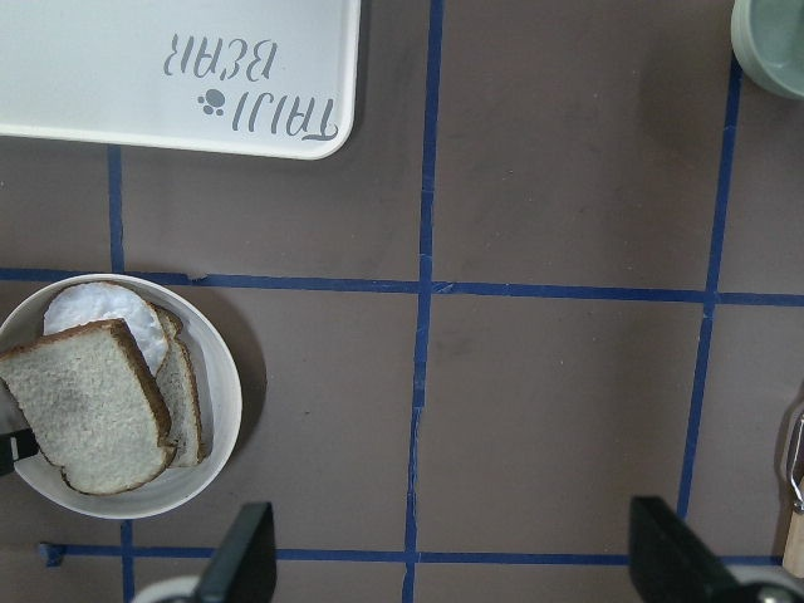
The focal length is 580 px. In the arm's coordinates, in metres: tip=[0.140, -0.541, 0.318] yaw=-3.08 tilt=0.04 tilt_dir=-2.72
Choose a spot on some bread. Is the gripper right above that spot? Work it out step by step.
Bread: pixel (82, 383)
Spot straight below the gripper: (407, 334)
Error right in the picture ≈ -0.243 m
Error up in the picture ≈ -0.025 m
Picture right, in the arm's axes = (cos(yaw), sin(yaw)) = (cos(-3.08), sin(-3.08)) = (-0.998, -0.062)
Picture up, in the arm's axes = (-sin(yaw), cos(yaw)) = (0.062, -0.998)
Move = error right * picture right + error up * picture up = -0.243 * (-0.998, -0.062) + (-0.025) * (0.062, -0.998) = (0.241, 0.040) m
Target = tip + move = (0.140, -0.541) + (0.241, 0.040) = (0.381, -0.501) m
Length of the move = sqrt(0.241^2 + 0.040^2) = 0.244 m
Lined up (within 0.02 m)? 0.244 >= 0.02, so no
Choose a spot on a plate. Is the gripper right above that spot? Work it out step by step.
Plate: pixel (177, 484)
Spot straight below the gripper: (407, 334)
Error right in the picture ≈ -0.194 m
Error up in the picture ≈ -0.122 m
Picture right, in the arm's axes = (cos(yaw), sin(yaw)) = (cos(-3.08), sin(-3.08)) = (-0.998, -0.062)
Picture up, in the arm's axes = (-sin(yaw), cos(yaw)) = (0.062, -0.998)
Move = error right * picture right + error up * picture up = -0.194 * (-0.998, -0.062) + (-0.122) * (0.062, -0.998) = (0.186, 0.134) m
Target = tip + move = (0.140, -0.541) + (0.186, 0.134) = (0.326, -0.407) m
Length of the move = sqrt(0.186^2 + 0.134^2) = 0.229 m
Lined up (within 0.02 m)? 0.229 >= 0.02, so no
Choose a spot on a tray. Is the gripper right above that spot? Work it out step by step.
Tray: pixel (239, 76)
Spot straight below the gripper: (407, 334)
Error right in the picture ≈ -0.123 m
Error up in the picture ≈ 0.202 m
Picture right, in the arm's axes = (cos(yaw), sin(yaw)) = (cos(-3.08), sin(-3.08)) = (-0.998, -0.062)
Picture up, in the arm's axes = (-sin(yaw), cos(yaw)) = (0.062, -0.998)
Move = error right * picture right + error up * picture up = -0.123 * (-0.998, -0.062) + 0.202 * (0.062, -0.998) = (0.135, -0.194) m
Target = tip + move = (0.140, -0.541) + (0.135, -0.194) = (0.275, -0.735) m
Length of the move = sqrt(0.135^2 + (-0.194)^2) = 0.236 m
Lined up (within 0.02 m)? 0.236 >= 0.02, so no
